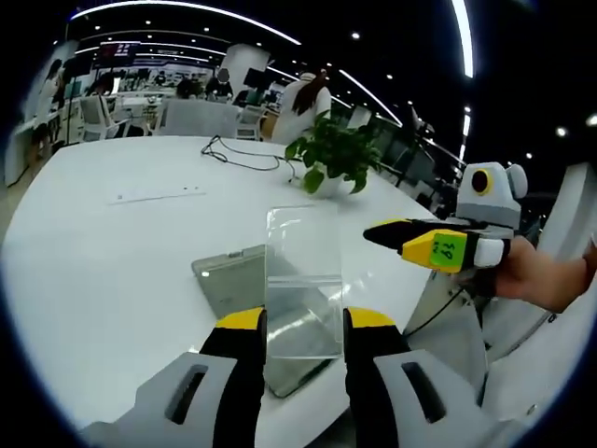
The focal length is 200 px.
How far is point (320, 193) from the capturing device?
71.8 centimetres

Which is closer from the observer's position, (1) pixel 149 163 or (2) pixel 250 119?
(1) pixel 149 163

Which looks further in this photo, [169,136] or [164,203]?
[169,136]

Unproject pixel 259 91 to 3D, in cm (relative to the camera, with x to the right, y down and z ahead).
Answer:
(-84.9, -258.2, 317.4)

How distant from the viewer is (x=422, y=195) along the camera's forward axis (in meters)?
4.362

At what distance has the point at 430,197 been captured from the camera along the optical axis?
417.5 cm

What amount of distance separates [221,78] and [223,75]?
0.314ft

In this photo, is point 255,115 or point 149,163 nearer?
point 149,163

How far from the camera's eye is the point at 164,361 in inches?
5.99

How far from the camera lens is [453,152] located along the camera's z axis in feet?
12.434

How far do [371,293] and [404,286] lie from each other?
0.455ft

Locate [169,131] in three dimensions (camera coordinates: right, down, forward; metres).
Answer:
(-0.700, -0.478, 0.772)

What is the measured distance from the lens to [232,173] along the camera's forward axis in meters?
0.651

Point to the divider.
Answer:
(303,272)

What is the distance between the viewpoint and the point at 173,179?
478 millimetres

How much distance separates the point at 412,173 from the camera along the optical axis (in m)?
4.595

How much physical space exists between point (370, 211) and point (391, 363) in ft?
2.751

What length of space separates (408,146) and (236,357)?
2279mm
